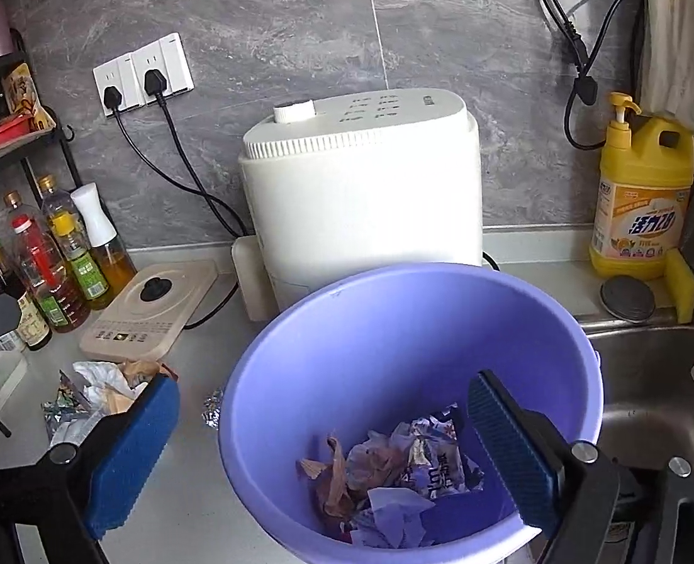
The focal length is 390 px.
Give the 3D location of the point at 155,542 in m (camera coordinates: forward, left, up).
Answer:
(0.261, 0.168, -0.241)

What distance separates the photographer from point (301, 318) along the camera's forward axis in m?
0.25

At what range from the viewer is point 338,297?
0.26m

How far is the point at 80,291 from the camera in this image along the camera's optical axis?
0.57 m

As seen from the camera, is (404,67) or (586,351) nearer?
(586,351)

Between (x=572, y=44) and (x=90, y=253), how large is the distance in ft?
2.58

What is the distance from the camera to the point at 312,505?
23.5 centimetres

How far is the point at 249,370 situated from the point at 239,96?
399mm

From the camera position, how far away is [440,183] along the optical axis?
0.26m

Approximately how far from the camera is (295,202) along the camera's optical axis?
10.94 inches

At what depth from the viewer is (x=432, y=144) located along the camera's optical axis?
248mm

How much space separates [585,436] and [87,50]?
73.1 cm

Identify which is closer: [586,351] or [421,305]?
[586,351]

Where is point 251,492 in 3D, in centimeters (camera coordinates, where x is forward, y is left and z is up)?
(14.7, 4.0, -9.2)

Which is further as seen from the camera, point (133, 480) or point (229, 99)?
point (229, 99)

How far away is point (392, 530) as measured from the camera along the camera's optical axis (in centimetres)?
22.5

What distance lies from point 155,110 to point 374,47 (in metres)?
0.33
